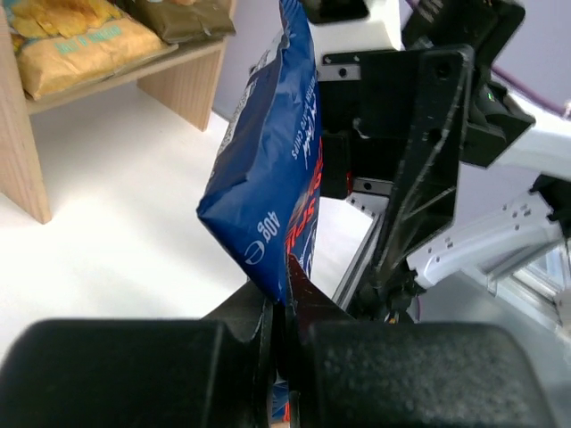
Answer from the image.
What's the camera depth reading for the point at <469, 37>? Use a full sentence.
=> From where the picture was taken, the point at <469, 37> is about 23.3 centimeters away.
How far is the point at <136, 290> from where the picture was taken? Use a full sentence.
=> The point at <136, 290> lies at roughly 51.8 centimeters from the camera.
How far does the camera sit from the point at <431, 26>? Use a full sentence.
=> Seen from the camera, the point at <431, 26> lies at a depth of 24.1 centimeters.
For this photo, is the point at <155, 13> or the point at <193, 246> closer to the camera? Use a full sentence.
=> In the depth comparison of the point at <155, 13> and the point at <193, 246>, the closer one is the point at <155, 13>.
